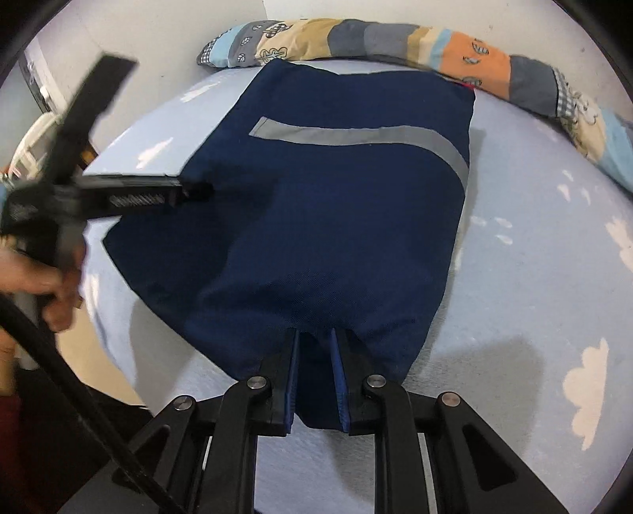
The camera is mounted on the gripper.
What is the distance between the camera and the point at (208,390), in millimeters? ~153 millimeters
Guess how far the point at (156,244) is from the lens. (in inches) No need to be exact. ~7 inches
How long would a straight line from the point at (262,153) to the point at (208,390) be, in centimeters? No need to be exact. ~20 centimeters
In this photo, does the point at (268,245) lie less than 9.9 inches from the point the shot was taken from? yes
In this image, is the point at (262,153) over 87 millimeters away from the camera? yes
